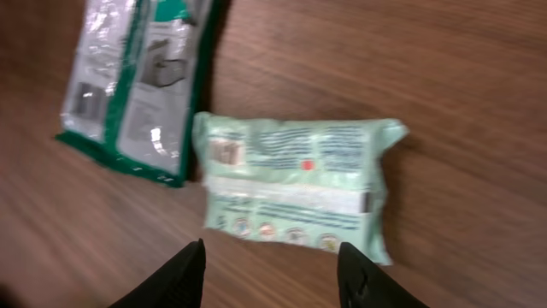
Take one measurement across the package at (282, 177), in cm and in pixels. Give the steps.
Physical size ≈ 11.5 cm
Opposite edges: (202, 167), (385, 191)
Apparent size = √((385 - 202)² + (191 - 167)²) = 185 px
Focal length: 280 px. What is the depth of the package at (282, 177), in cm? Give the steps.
Distance from the camera = focal length · physical size / apparent size = 280 · 11.5 / 185 = 17.4 cm
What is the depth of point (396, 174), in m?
0.165
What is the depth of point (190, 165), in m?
0.218
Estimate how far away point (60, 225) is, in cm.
28.1
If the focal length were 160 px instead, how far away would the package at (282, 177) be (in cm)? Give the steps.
Distance from the camera = focal length · physical size / apparent size = 160 · 11.5 / 185 = 9.9 cm
